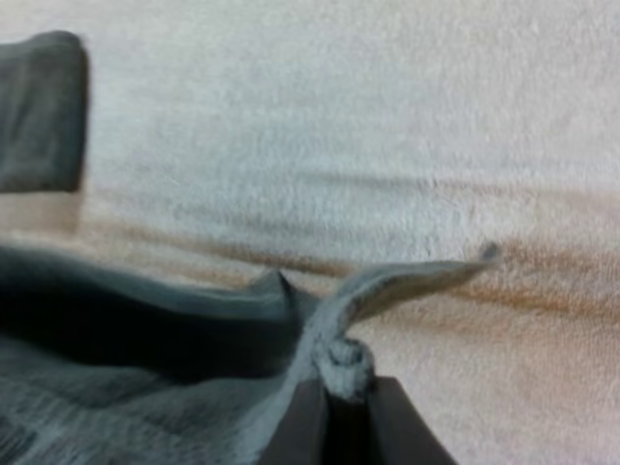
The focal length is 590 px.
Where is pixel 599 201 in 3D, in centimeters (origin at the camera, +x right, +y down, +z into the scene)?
(15.6, -2.2, 32.8)

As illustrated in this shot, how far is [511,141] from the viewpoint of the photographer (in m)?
0.355

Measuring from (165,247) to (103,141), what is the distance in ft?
0.413

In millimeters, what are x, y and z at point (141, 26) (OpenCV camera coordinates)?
(-155, -190, 526)

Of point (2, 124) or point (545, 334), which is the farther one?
point (2, 124)

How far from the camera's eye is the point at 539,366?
13.14 inches

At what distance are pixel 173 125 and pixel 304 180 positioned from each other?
144 mm

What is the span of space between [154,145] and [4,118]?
0.172 m

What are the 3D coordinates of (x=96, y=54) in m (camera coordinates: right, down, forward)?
(-0.203, -0.172, 0.547)

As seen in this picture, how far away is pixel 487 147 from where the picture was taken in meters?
0.362

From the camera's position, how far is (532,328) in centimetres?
33.7

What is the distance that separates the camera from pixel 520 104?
35.6cm

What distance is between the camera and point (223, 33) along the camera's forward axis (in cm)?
48.3

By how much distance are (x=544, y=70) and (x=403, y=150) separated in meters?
0.097

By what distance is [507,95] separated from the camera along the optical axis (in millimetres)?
361

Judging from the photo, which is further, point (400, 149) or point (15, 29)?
point (15, 29)

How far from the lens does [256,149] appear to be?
0.459m

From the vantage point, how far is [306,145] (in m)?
0.437

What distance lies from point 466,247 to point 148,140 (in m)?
0.294

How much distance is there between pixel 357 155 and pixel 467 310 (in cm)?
13.1

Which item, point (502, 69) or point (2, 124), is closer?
point (502, 69)
